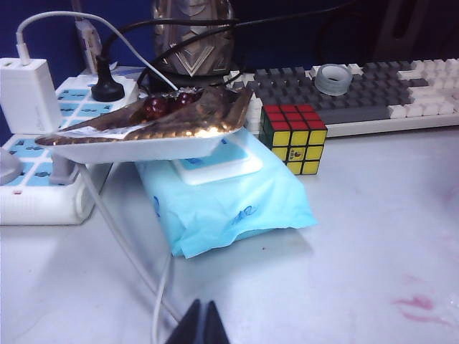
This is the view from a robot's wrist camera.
Query: If a divider were set up midway between the colour cube seen at (292, 130) and the power strip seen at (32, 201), which compartment would the colour cube seen at (292, 130) end up in, from the camera's view: left or right?
Result: Right.
Query: With the camera looking straight north, which compass direction, west or east, leads from the light-blue tissue pack toward the power strip?
Result: West.
Query: Approaching the light-blue tissue pack to sweep it apart from the colour cube seen at (292, 130): come at it from the left or right, in camera terms?
Result: Right.
Query: Sliding a ruler held flat across the picture from its top edge downward, which of the colour cube seen at (292, 130) or the light-blue tissue pack does the ruler reach first?
Result: The colour cube.
Query: With pixel rows counted downward from the top edge, which has the smaller row number, the power strip or the colour cube seen at (292, 130)?
Result: The colour cube.
